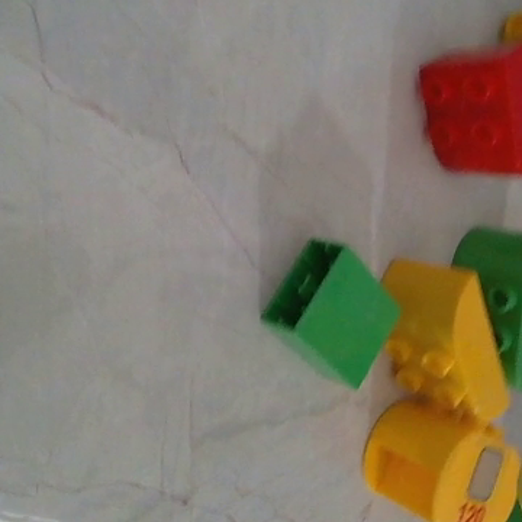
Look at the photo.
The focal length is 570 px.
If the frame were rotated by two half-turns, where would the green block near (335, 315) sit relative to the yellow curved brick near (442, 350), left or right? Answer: Left
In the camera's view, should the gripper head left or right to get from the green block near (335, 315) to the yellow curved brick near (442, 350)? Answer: Right
